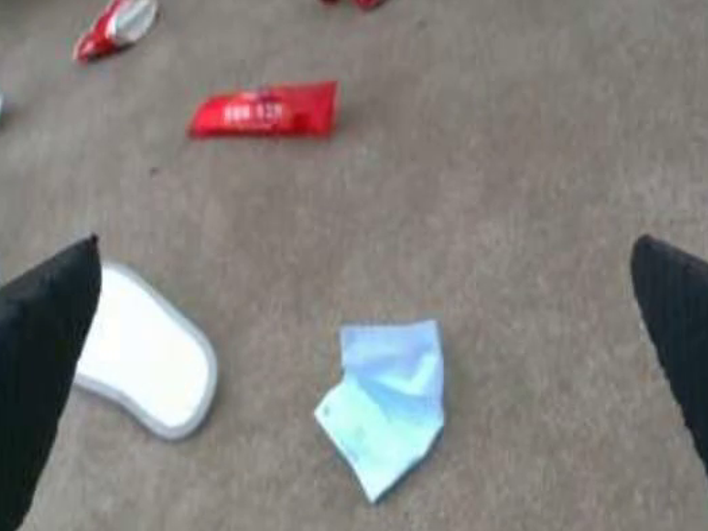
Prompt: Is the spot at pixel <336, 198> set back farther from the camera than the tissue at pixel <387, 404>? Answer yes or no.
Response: yes

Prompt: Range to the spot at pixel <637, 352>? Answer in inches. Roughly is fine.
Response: 21 in

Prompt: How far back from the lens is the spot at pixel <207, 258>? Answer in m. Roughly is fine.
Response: 0.75 m

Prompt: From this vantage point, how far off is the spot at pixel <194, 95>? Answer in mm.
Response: 972 mm

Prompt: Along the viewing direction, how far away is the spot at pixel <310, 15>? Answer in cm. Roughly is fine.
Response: 101 cm

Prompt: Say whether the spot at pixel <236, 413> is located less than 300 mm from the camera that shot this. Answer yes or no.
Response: no

